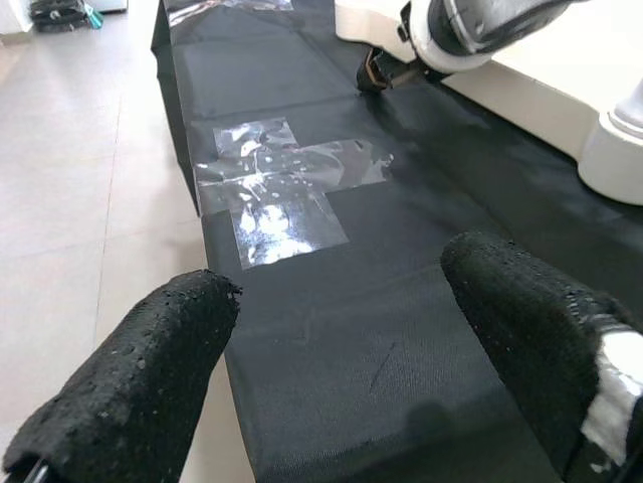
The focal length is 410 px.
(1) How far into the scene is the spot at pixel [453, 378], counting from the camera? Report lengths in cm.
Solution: 15.5 centimetres or so.
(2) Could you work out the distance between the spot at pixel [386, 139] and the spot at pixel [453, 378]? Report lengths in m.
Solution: About 0.184 metres, straight-line.
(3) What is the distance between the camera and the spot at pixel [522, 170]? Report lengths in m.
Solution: Around 0.259 metres.
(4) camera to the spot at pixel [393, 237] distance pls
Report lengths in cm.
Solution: Estimated at 21.5 centimetres.
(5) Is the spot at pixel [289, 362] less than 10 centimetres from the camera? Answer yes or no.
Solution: No.
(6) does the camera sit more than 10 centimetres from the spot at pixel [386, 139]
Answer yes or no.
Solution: Yes.
